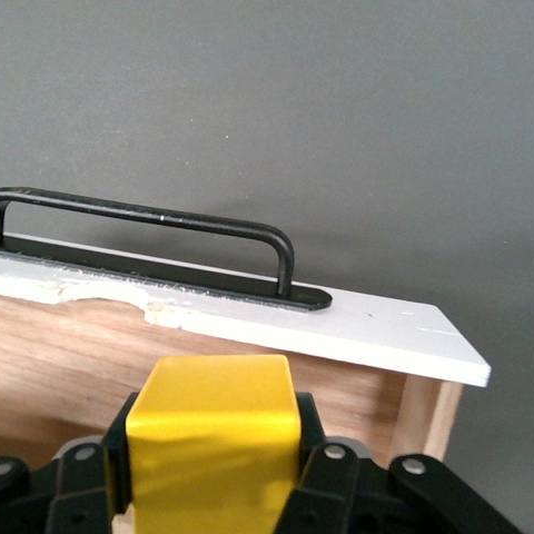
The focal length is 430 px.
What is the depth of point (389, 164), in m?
0.33
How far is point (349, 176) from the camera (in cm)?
33.6
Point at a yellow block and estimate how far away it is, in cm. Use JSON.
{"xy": [213, 425], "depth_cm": 12.1}
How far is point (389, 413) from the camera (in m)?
0.25
